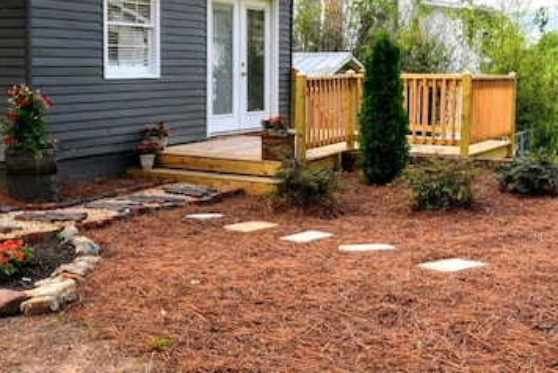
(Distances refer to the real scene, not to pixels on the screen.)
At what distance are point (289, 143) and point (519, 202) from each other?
245cm

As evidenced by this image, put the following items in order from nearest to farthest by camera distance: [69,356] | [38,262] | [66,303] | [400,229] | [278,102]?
1. [69,356]
2. [66,303]
3. [38,262]
4. [400,229]
5. [278,102]

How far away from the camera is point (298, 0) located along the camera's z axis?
18603 millimetres

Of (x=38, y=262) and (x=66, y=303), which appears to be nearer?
(x=66, y=303)

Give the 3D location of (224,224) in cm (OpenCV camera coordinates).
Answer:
(-45, 32, 648)

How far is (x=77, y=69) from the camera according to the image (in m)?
8.21

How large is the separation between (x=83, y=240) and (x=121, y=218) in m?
1.21

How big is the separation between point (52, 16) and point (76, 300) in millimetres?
4518

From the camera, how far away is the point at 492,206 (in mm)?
7025

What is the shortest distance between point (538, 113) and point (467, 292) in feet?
29.8

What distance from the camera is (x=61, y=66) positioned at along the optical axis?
26.3 feet

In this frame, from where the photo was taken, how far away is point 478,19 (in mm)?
14821

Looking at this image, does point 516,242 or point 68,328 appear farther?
point 516,242

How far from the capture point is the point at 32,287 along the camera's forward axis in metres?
4.37

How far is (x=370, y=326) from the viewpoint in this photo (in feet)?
11.8

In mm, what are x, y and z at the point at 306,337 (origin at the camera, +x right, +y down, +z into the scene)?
(124, 674, 3465)

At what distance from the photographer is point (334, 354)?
3.26m

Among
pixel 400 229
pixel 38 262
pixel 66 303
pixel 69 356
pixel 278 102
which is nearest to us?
pixel 69 356

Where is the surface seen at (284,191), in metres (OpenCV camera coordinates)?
(0.05, 0.05, 6.96)

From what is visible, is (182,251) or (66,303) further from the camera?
(182,251)

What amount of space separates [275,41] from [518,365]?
8693 mm

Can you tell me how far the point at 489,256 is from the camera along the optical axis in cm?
505

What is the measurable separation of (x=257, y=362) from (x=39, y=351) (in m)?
0.98
